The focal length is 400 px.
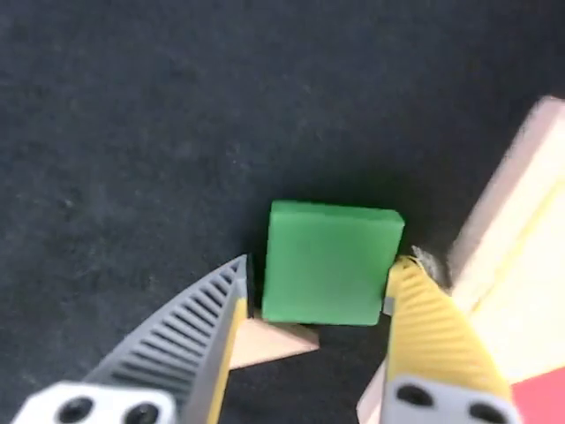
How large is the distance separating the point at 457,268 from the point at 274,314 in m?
0.05

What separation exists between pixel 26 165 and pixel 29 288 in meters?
0.04

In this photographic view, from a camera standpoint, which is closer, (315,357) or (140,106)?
(140,106)

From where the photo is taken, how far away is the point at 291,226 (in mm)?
103

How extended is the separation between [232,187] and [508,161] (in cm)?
7.3

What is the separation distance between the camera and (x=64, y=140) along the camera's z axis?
102 mm

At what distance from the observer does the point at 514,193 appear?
0.339ft

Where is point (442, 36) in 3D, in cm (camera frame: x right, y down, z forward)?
(3.9, -3.9, 9.2)

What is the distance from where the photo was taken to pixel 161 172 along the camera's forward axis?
10.6 cm

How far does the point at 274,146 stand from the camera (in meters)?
0.10

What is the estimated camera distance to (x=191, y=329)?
0.09 m

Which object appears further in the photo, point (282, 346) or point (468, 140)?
point (282, 346)

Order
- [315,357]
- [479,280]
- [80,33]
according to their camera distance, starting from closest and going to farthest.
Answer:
[80,33]
[479,280]
[315,357]

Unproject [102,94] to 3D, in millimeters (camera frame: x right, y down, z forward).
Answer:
(-41, -27, 97)

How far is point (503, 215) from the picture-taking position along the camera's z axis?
106 millimetres

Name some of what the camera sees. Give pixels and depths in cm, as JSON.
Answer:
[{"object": "green square", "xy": [332, 256], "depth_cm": 10.7}]

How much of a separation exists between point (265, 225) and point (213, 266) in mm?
21

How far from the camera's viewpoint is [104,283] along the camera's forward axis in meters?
0.12
